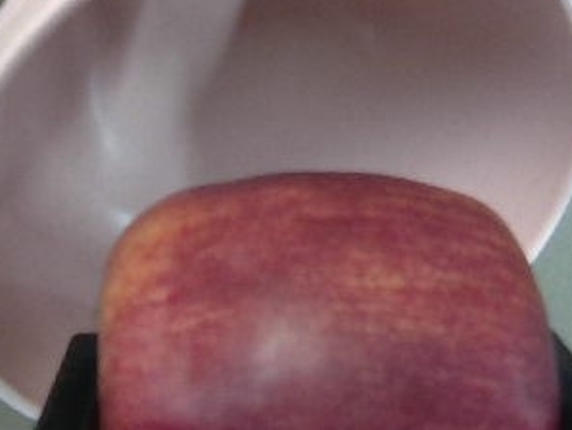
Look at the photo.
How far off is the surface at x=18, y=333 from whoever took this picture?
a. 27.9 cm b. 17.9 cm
b.
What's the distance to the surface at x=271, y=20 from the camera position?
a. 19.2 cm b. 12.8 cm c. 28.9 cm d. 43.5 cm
a.
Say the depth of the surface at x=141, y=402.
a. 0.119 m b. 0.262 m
a.
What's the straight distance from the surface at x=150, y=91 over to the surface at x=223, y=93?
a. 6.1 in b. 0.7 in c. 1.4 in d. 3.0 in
b.
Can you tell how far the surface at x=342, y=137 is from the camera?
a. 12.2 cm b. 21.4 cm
b.
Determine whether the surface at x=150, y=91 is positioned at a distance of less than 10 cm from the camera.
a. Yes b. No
b.
